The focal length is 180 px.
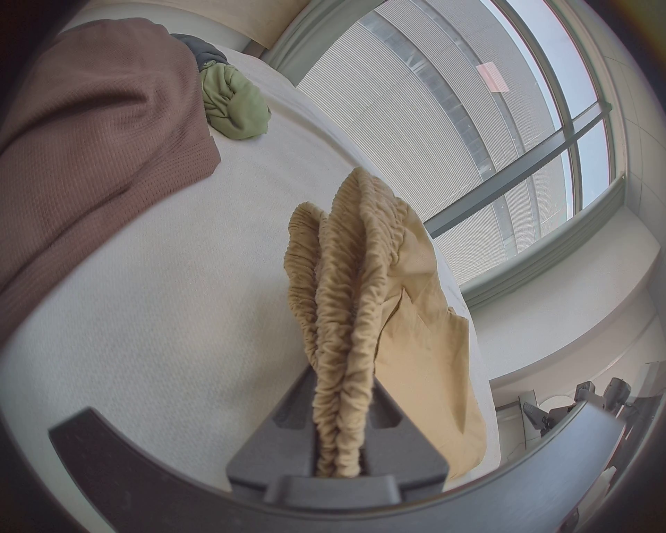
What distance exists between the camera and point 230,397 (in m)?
0.062

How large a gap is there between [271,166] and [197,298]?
0.153 metres

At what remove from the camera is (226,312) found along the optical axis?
0.081 metres

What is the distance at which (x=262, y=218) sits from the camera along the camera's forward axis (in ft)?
0.422

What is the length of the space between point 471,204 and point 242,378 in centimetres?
153.6

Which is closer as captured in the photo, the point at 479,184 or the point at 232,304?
the point at 232,304

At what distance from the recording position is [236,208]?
0.114 metres

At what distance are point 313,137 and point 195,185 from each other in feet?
1.031

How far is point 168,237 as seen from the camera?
0.074 meters

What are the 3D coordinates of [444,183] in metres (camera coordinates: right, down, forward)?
(0.798, -0.601, 1.094)

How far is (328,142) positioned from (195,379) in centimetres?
46.4

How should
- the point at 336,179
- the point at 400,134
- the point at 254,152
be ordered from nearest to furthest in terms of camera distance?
the point at 254,152 → the point at 336,179 → the point at 400,134

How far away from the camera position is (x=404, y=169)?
3.526 feet

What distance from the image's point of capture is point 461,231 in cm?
122.4

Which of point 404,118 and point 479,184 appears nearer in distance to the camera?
point 404,118

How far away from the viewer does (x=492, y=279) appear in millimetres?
1313

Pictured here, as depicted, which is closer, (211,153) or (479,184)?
(211,153)

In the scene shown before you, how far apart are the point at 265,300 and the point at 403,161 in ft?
4.205

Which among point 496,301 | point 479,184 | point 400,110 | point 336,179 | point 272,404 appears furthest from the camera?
point 496,301

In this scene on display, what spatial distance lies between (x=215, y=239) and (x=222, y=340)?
57 millimetres

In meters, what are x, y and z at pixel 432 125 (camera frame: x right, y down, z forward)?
(0.615, -0.875, 0.848)

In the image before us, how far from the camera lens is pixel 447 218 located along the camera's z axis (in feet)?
3.913

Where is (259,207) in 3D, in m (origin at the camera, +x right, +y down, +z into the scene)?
(-0.058, -0.046, 0.131)
